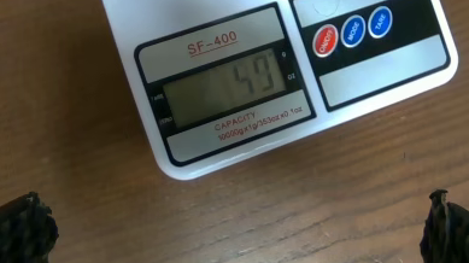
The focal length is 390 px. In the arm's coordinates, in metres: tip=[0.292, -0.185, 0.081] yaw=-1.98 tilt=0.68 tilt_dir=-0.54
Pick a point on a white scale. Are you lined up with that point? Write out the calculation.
White scale: pixel (280, 25)
Where the gripper would land if lowered vertically: (219, 199)
Gap right in the picture ≈ 0.023 m
Gap up in the picture ≈ 0.077 m
Picture right, in the arm's axes = (cos(yaw), sin(yaw)) = (cos(-1.98), sin(-1.98)) = (-0.398, -0.917)
Picture up, in the arm's axes = (-sin(yaw), cos(yaw)) = (0.917, -0.398)
Move = gap right × picture right + gap up × picture up = 0.023 × (-0.398, -0.917) + 0.077 × (0.917, -0.398) = (0.061, -0.052) m
New position = tip + move = (0.292, -0.185) + (0.061, -0.052) = (0.353, -0.237) m
Distance to move = √(0.061² + (-0.052)²) = 0.080 m
Lined up (within 0.02 m)? 0.080 ≥ 0.02, so no
